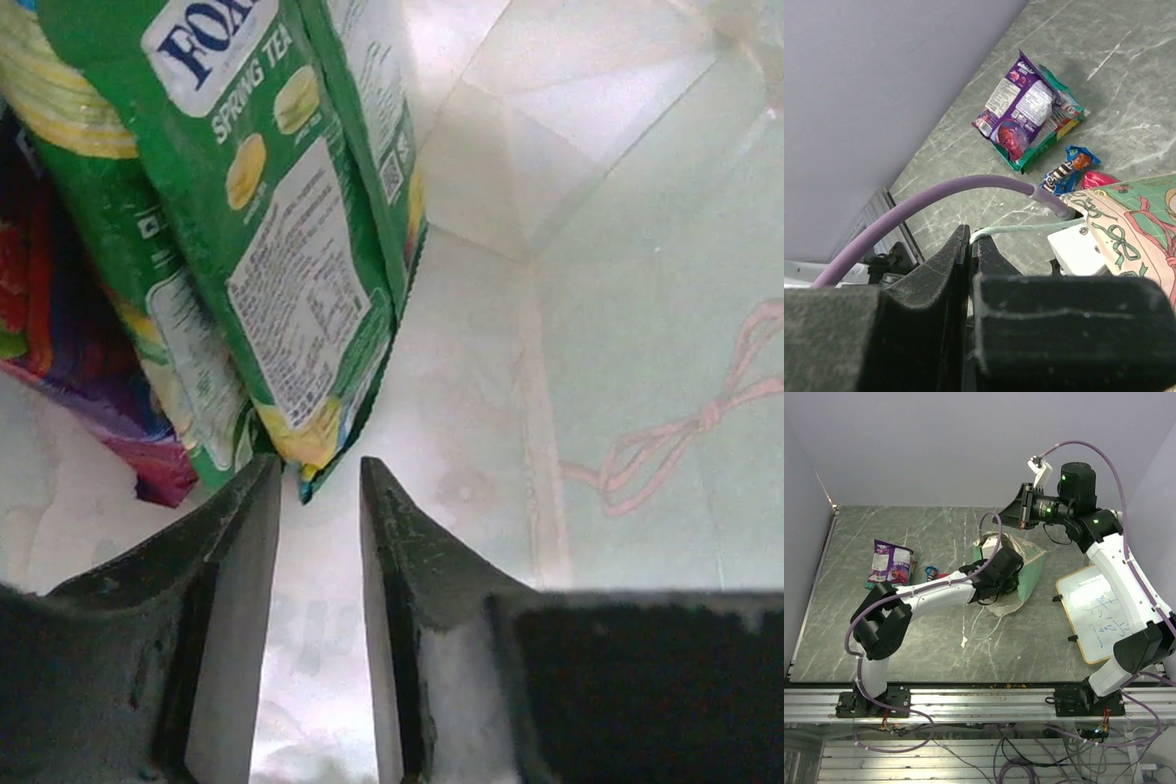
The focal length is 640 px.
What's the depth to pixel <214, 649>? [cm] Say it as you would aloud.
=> eight centimetres
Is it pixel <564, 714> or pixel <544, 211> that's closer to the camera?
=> pixel <564, 714>
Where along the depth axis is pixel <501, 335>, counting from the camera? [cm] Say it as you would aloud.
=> twenty-nine centimetres
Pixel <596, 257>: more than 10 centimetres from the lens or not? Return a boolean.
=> true
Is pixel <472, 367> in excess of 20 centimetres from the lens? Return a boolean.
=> true
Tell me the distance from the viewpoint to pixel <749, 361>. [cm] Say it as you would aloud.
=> twenty-seven centimetres
